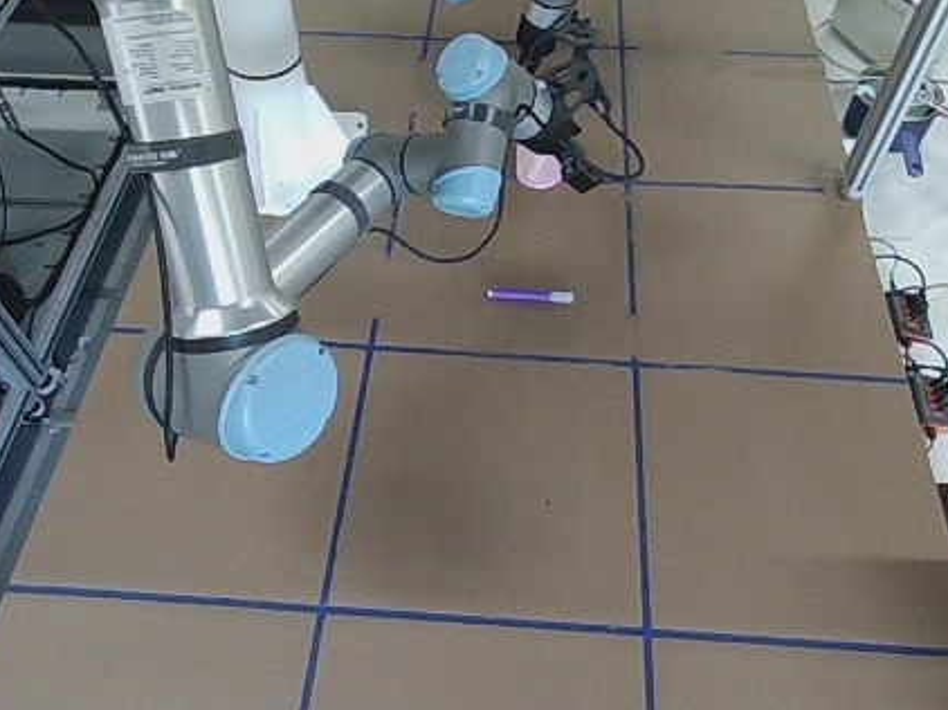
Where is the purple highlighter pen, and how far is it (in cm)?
(520, 295), 130.7 cm
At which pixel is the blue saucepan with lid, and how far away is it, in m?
(915, 120), 1.642 m
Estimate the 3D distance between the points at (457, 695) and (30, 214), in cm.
214.5
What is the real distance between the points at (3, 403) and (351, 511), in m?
1.402
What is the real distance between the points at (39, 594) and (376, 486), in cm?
43.8
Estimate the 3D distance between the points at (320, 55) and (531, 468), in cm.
103.6
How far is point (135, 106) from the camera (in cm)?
63.5
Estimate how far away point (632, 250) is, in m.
1.379
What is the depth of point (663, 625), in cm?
101.5
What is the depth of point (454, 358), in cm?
125.1
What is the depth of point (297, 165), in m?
1.428
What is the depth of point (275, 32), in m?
1.226
